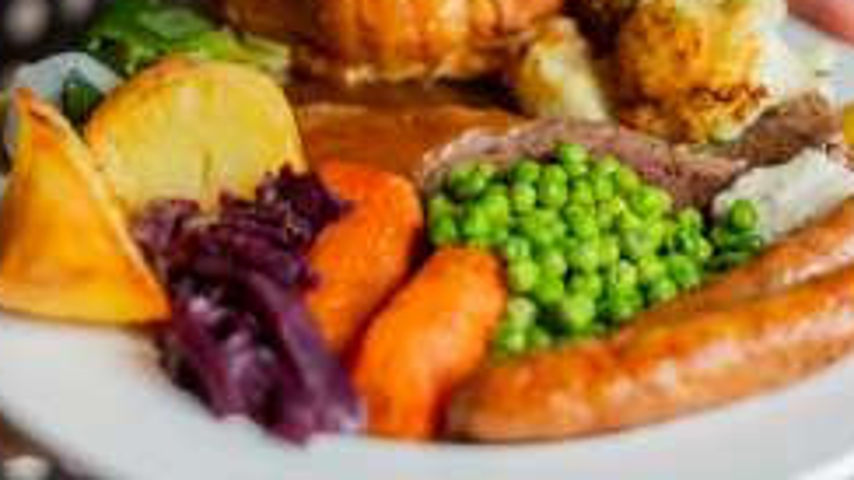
> Please report the distance between the lens and the sliced meat @ (600, 141). No need to be exact.
97 cm
> What's the 3D distance the red cabbage @ (250, 306) to the sliced meat @ (600, 141)? No need to be exact.
13 cm
> Looking at the sliced carrot @ (428, 341), how wide is it? No need to be exact.
3 cm
